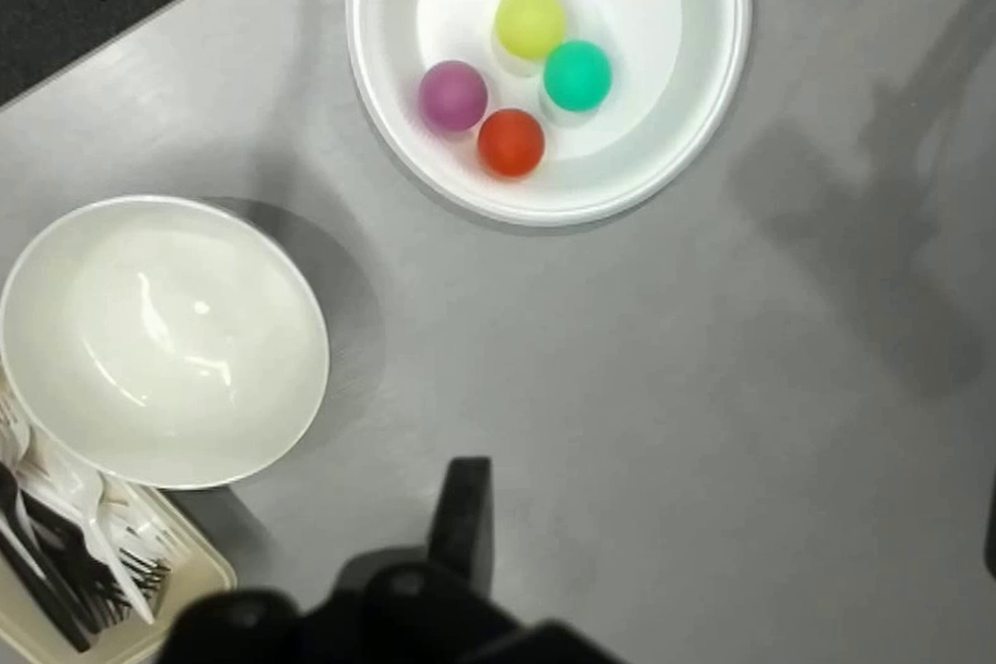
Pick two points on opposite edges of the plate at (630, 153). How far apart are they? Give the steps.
True size ≈ 22.2 cm
Edges: (353, 70), (742, 70)
Size in pixels = 742 - 353 = 389 px
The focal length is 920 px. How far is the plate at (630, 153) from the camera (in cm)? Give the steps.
Distance = focal length * true size / size in pixels = 920 * 22.2 / 389 = 52.5 cm
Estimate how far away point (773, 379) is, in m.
0.642
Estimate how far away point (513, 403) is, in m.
0.631
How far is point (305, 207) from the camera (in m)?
0.564
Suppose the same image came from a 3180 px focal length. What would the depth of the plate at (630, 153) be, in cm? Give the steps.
Distance = focal length * true size / size in pixels = 3180 * 22.2 / 389 = 181.5 cm
